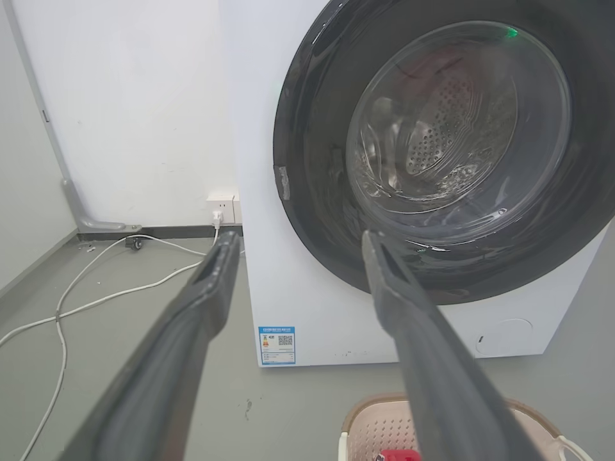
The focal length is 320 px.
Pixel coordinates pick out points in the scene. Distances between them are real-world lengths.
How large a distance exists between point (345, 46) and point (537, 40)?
0.744ft

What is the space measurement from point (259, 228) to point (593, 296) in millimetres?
961

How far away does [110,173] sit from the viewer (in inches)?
41.92

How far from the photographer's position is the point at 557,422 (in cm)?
56.9

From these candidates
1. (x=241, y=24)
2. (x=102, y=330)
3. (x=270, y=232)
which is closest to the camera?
(x=241, y=24)

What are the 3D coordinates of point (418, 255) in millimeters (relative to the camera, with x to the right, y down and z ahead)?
(173, 38, 492)

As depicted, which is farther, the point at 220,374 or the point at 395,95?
the point at 220,374

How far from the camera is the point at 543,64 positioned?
1.205 feet

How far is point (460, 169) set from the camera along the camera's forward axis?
48.0 cm

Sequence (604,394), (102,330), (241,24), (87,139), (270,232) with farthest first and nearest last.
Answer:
(87,139)
(102,330)
(604,394)
(270,232)
(241,24)

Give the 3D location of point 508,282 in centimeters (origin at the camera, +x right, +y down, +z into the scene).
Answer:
(31.5, 8.2, 48.9)

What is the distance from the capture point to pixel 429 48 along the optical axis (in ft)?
1.22

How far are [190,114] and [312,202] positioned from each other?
0.74m

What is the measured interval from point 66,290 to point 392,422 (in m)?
0.99

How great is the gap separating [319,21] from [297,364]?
23.78 inches

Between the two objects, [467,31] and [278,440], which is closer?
[467,31]

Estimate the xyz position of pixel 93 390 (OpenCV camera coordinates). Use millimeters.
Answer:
(-448, 336, 652)

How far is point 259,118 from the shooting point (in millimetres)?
399

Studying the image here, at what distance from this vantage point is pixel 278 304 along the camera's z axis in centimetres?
56.7

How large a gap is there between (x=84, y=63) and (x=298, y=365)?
102.5 cm

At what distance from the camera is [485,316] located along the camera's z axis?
0.60 metres

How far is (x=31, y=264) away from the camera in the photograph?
92.5 cm

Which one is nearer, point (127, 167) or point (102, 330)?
point (102, 330)
